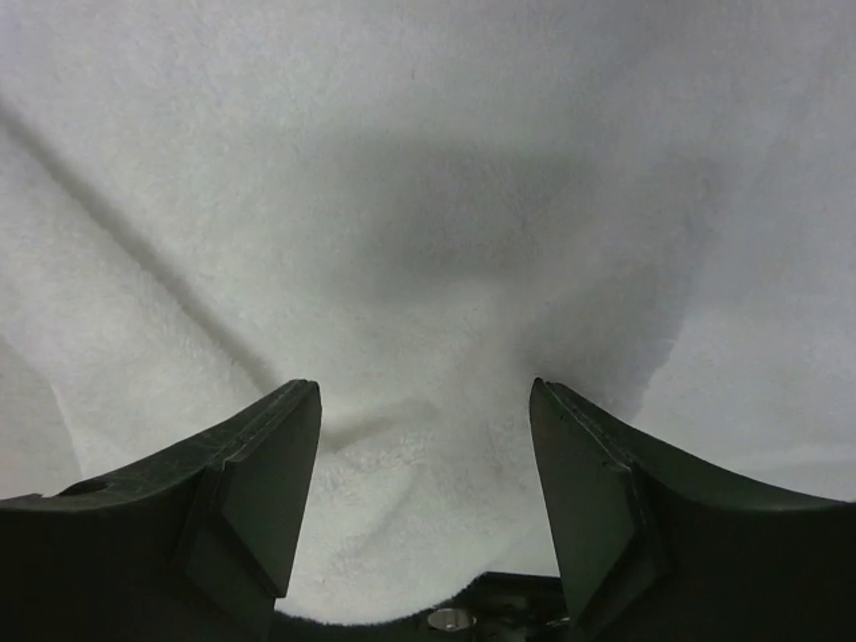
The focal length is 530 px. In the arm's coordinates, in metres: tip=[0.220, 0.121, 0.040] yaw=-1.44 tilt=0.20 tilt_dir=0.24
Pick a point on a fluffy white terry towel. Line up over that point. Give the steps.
Fluffy white terry towel: pixel (417, 206)
Going straight down, the gripper lands at: (419, 300)
Offset right in the image ≈ -0.001 m
Offset up in the image ≈ 0.034 m
Image right, in the arm's axes = (cos(yaw), sin(yaw)) = (cos(-1.44), sin(-1.44)) = (0.130, -0.991)
Image up, in the arm's axes = (-sin(yaw), cos(yaw)) = (0.991, 0.130)
Move = offset right · image right + offset up · image up = -0.001 · (0.130, -0.991) + 0.034 · (0.991, 0.130) = (0.034, 0.005) m
Goal = tip + move = (0.220, 0.121) + (0.034, 0.005) = (0.254, 0.126) m
Length of the move = √(0.034² + 0.005²) = 0.034 m
Lined up before the move (within 0.02 m)? 0.034 ≥ 0.02, so no
